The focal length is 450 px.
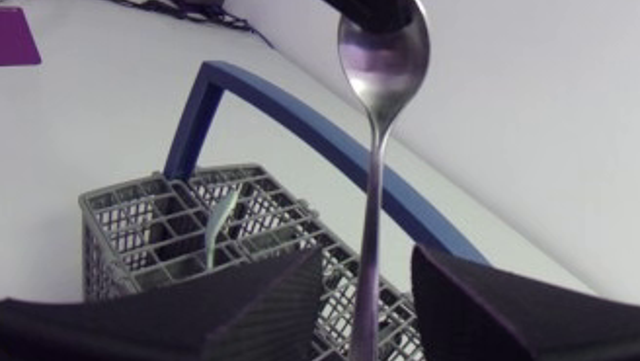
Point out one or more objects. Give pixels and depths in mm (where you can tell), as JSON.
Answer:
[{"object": "fork", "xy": [219, 217], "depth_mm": 212}, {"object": "silver spoon", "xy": [379, 182]}]

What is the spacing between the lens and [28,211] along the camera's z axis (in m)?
0.35

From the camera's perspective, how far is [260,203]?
311mm

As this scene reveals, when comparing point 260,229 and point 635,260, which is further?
point 635,260

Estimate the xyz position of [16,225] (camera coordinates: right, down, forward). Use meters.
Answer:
(-0.273, 0.046, 0.329)

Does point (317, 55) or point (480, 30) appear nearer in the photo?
point (480, 30)

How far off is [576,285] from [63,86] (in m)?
0.82

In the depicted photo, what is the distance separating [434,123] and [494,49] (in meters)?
0.17

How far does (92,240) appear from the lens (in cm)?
23.1

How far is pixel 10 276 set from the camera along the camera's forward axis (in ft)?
0.95

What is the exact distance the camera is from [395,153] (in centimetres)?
77.3

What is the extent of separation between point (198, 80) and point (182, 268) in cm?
10.5

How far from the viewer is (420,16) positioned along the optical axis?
0.395 feet

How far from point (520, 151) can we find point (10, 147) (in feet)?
2.39

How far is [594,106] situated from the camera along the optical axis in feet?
1.93

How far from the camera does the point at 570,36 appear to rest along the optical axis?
0.59 metres

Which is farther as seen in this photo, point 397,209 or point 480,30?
point 480,30

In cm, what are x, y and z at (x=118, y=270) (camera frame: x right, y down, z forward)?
(-10.4, 4.7, 20.9)
